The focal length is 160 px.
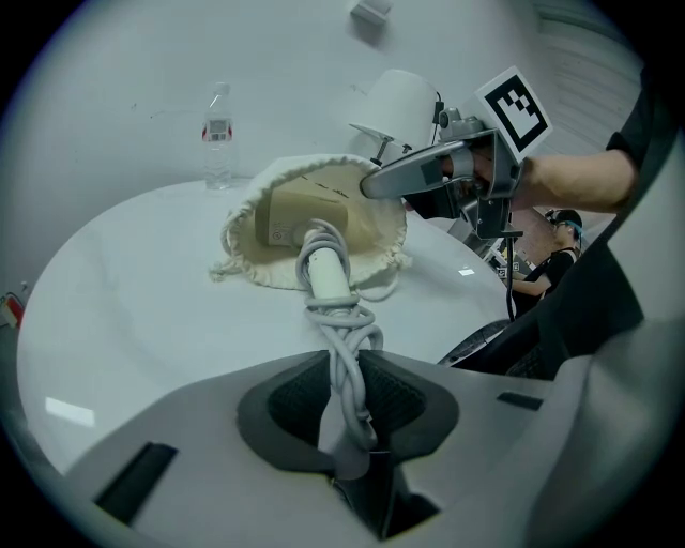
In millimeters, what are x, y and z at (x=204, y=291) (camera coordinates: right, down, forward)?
(-144, 19, 136)

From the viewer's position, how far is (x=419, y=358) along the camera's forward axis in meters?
0.161

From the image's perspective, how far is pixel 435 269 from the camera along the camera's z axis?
1.055ft

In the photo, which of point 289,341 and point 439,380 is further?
point 289,341

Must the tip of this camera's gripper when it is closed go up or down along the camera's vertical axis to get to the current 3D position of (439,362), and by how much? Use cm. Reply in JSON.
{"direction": "down", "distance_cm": 5.3}

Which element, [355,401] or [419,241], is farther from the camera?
[419,241]

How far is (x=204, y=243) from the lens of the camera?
0.177 m

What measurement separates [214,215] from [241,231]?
0.155 meters

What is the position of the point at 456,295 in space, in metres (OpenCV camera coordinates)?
(0.218, 0.044, 0.277)

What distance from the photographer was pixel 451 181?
0.116 m

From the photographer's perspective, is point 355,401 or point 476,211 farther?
point 476,211

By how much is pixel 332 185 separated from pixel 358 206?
0.038 meters

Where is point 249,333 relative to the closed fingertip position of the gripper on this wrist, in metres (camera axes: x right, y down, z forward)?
(-0.093, 0.000, 0.018)

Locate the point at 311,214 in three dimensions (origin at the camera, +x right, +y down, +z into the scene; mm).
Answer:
(-35, -64, 167)

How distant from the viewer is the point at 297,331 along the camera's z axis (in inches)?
5.74

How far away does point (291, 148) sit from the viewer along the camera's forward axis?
1.204 feet

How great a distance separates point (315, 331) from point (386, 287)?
0.117 m

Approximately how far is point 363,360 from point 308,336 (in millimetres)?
68

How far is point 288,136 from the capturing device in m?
0.341

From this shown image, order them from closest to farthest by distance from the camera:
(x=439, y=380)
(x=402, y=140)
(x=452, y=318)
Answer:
(x=439, y=380), (x=452, y=318), (x=402, y=140)

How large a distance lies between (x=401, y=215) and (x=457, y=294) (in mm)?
223

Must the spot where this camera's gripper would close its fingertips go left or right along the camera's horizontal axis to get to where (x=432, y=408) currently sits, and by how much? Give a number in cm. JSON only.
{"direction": "right", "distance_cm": 2.4}

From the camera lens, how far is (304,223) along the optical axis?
17.0 centimetres

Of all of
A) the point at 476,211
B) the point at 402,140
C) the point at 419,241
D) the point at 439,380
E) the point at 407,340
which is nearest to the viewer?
the point at 439,380

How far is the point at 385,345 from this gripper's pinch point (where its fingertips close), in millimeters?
67

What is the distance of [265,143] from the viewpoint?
332mm

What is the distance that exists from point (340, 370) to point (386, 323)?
0.100m
